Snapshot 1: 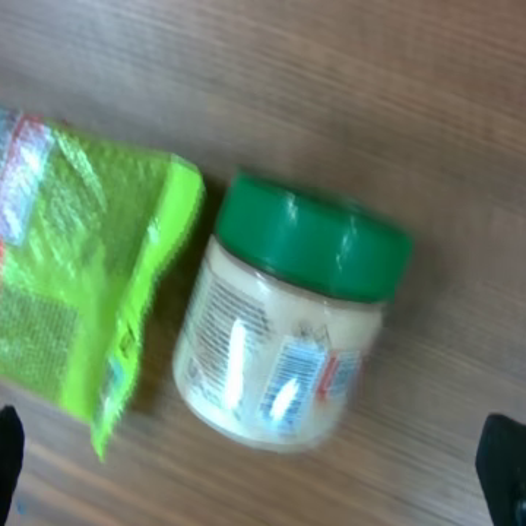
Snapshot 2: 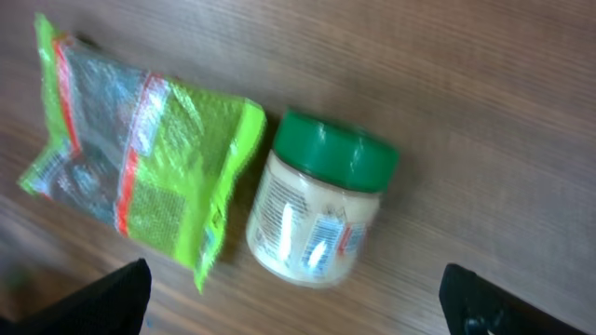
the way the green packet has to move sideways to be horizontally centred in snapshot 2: right.
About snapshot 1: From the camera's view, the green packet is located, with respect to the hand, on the left.
